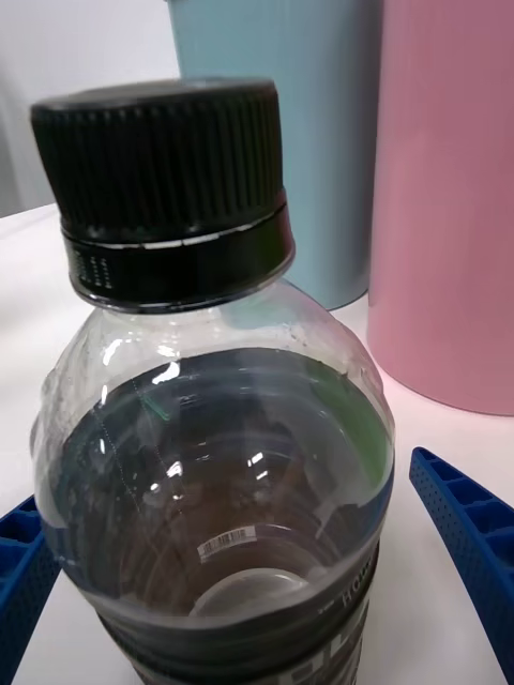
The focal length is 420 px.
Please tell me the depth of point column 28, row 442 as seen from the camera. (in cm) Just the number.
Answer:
26.0
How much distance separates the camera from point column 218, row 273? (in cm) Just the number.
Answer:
7.4
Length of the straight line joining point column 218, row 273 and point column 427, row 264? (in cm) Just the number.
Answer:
17.7
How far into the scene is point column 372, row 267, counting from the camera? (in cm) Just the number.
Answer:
27.1
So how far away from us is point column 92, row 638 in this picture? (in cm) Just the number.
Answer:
16.7
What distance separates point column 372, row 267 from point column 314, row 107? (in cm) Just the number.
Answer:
10.4
